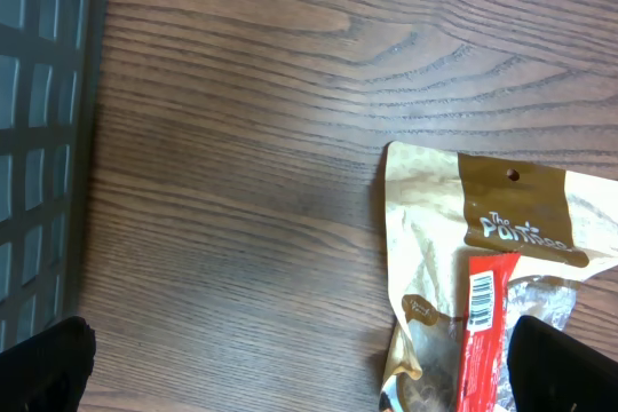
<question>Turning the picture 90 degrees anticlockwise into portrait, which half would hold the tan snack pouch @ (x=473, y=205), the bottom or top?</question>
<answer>top</answer>
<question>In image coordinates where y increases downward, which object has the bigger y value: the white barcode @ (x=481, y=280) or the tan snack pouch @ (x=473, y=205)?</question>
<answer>the white barcode</answer>
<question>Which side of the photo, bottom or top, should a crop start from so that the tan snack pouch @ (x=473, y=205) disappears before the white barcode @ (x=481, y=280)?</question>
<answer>top</answer>
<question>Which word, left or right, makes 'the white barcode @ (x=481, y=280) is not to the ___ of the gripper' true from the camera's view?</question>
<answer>left</answer>
